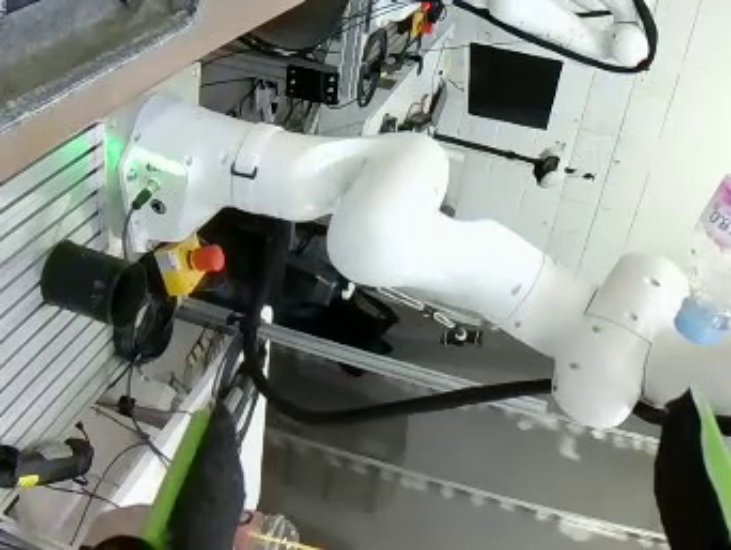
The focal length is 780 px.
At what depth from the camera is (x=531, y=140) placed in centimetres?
371.4

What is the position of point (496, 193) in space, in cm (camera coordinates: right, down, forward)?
(67.7, -41.6, 394.0)

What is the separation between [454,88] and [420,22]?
36.84 inches

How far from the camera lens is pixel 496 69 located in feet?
8.654

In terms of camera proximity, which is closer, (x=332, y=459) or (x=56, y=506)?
(x=56, y=506)

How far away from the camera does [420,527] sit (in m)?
3.189

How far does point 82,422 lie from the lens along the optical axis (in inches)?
41.29

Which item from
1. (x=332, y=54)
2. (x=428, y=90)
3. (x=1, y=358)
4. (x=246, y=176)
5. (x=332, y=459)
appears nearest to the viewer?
(x=1, y=358)

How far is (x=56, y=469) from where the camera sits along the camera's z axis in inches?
36.35

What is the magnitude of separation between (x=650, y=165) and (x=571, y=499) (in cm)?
164.1

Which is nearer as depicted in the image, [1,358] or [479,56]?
[1,358]

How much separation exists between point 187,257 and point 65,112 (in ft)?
1.684

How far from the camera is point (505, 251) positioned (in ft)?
2.842

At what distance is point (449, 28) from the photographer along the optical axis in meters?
2.646

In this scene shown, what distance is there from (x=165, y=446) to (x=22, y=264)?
1.261 ft

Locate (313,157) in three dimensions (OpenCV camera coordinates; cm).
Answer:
(-6.4, -14.1, 92.8)

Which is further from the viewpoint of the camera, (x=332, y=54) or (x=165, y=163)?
(x=332, y=54)

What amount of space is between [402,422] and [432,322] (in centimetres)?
76.6

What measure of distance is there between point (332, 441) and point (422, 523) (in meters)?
0.620

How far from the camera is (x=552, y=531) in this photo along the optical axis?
3.214 metres

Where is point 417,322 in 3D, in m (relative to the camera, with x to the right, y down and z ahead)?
(0.293, 0.266, 4.348)

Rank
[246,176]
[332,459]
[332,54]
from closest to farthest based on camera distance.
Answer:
[246,176]
[332,54]
[332,459]

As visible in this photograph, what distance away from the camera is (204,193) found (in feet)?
3.138
